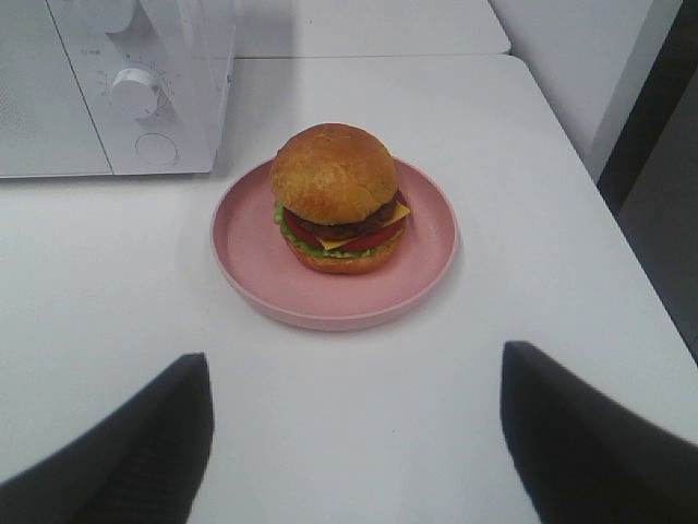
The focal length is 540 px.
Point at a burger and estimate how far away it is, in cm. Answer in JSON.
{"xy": [340, 215], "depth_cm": 41.0}
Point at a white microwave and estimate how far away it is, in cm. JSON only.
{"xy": [115, 86], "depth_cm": 43.1}
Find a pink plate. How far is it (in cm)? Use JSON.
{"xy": [297, 295], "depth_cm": 43.6}
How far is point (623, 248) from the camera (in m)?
0.484
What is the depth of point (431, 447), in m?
0.358
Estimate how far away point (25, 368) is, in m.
0.394
